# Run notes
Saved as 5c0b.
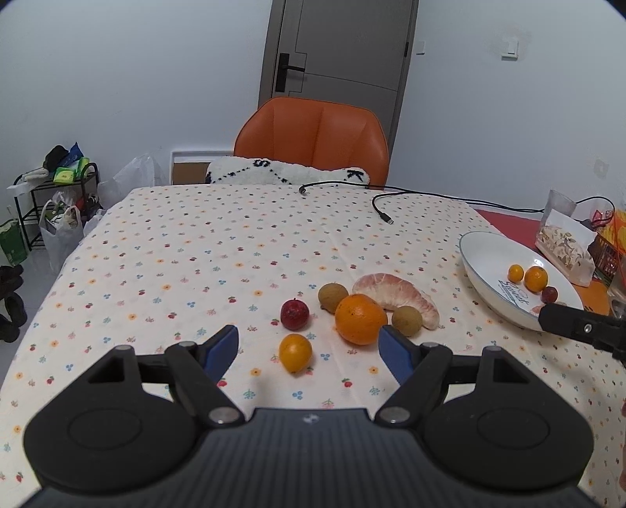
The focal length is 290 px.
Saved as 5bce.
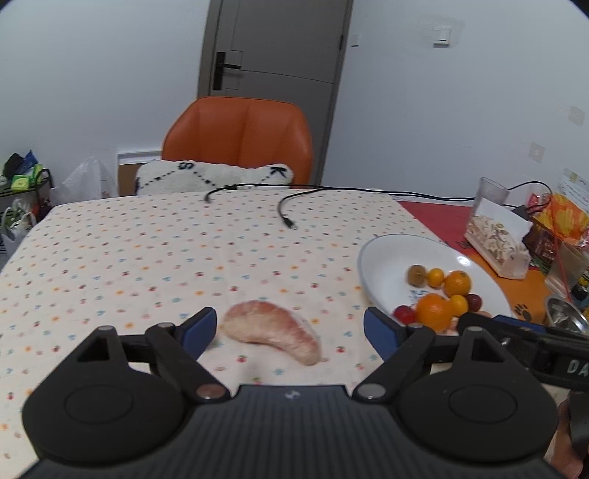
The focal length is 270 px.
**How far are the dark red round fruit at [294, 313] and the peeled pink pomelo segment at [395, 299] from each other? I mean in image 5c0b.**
The distance is about 101 millimeters.

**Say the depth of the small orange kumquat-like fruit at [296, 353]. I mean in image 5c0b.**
Its depth is about 195 millimeters.

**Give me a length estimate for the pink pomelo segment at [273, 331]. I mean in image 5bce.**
89 millimeters or so.

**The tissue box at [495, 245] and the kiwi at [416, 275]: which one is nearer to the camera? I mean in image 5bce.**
The kiwi is nearer the lens.

